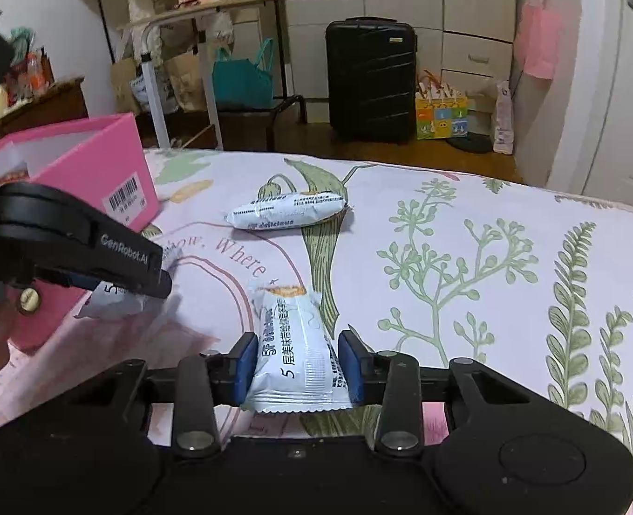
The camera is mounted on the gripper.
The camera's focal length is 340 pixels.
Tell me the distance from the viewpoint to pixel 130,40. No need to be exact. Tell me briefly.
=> The estimated depth of pixel 130,40 from the camera is 134 centimeters.
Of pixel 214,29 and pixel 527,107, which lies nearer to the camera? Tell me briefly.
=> Measured from the camera, the closer of pixel 214,29 and pixel 527,107 is pixel 527,107.
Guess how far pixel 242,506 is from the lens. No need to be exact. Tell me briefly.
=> The camera is separated from pixel 242,506 by 4 centimeters.
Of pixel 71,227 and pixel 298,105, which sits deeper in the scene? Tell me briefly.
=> Seen from the camera, of pixel 71,227 and pixel 298,105 the further one is pixel 298,105.
